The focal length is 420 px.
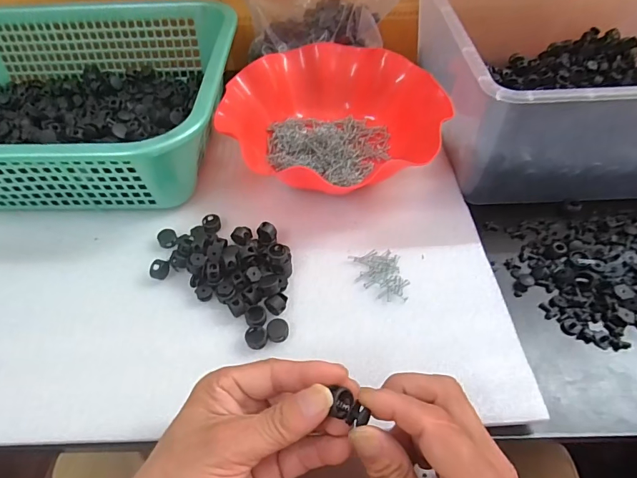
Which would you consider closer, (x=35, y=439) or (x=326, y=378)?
(x=326, y=378)

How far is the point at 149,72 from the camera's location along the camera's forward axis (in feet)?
1.81

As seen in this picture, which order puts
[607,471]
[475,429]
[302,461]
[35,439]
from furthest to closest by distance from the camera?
[607,471], [35,439], [302,461], [475,429]

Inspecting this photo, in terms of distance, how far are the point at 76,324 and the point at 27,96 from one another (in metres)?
0.35

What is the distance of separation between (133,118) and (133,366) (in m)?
0.25

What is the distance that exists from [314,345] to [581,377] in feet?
0.67

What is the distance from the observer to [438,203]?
1.388 ft

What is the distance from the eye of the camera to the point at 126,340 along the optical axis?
0.33 metres

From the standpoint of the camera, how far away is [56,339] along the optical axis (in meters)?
0.33

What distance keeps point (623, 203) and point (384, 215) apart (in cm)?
23.6

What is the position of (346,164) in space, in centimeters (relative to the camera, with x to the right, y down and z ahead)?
(2.8, -7.8, 43.6)

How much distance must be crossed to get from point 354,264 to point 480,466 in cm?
20.1

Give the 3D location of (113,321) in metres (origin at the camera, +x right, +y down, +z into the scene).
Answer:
(-0.172, 0.069, 0.341)

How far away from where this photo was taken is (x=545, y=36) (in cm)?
59.2

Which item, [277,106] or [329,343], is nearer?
[329,343]

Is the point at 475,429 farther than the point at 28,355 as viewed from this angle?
No

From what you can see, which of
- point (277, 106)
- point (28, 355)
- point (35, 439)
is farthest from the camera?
point (277, 106)

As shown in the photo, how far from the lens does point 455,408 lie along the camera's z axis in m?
0.23

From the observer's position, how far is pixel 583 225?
0.42 meters

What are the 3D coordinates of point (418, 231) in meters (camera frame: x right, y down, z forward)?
(0.095, -0.007, 0.405)

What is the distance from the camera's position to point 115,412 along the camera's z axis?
297 millimetres

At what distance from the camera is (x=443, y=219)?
412mm

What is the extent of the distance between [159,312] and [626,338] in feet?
1.25
